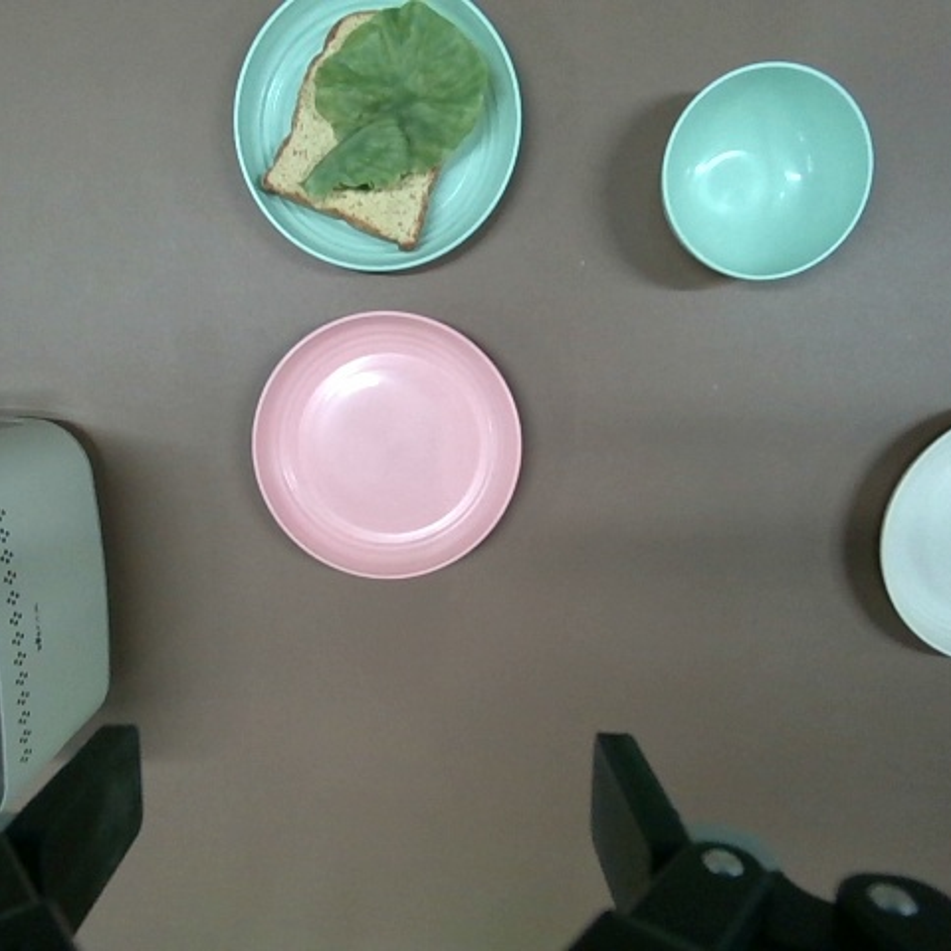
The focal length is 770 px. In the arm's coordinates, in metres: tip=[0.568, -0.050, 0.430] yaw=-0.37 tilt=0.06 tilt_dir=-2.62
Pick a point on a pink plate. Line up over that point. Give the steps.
Pink plate: pixel (385, 442)
Going straight down, the gripper lands at: (426, 487)
Error right in the image ≈ -0.031 m
Error up in the image ≈ 0.035 m
Image right, in the arm's axes = (cos(yaw), sin(yaw)) = (cos(-0.37), sin(-0.37)) = (0.932, -0.362)
Image up, in the arm's axes = (-sin(yaw), cos(yaw)) = (0.362, 0.932)
Move = error right × image right + error up × image up = -0.031 × (0.932, -0.362) + 0.035 × (0.362, 0.932) = (-0.016, 0.044) m
Target = tip + move = (0.568, -0.050) + (-0.016, 0.044) = (0.552, -0.006) m
Length of the move = √((-0.016)² + 0.044²) = 0.047 m
Already lined up (within 0.02 m)? 0.047 ≥ 0.02, so no
